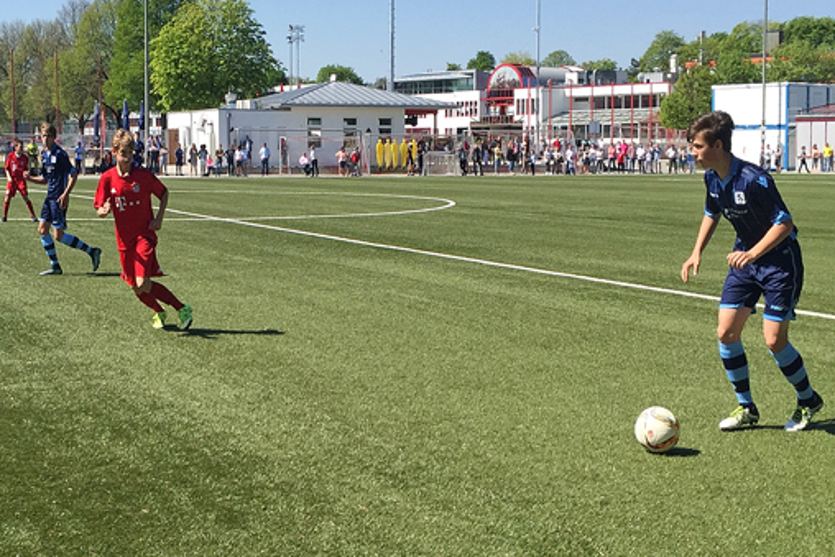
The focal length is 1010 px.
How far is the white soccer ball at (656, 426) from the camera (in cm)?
554.3
